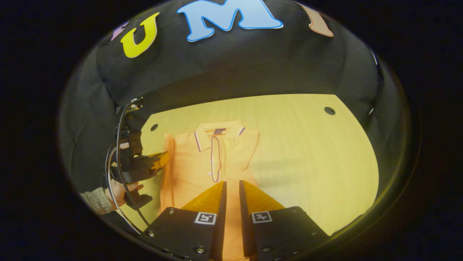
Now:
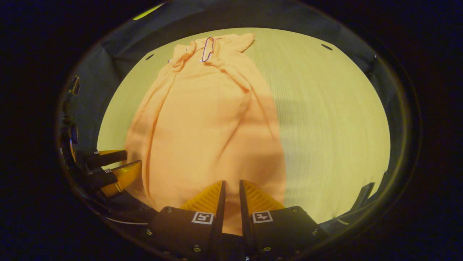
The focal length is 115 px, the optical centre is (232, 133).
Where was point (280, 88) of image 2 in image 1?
hidden
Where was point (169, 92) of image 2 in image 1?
hidden
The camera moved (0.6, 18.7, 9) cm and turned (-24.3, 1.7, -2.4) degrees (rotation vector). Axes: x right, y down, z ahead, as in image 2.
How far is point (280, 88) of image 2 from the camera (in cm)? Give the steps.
Match in image 1: hidden, so can't triangulate
Depth ≈ 16.2 cm
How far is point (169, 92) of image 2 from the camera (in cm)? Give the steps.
Match in image 1: hidden, so can't triangulate
Depth ≈ 20.0 cm
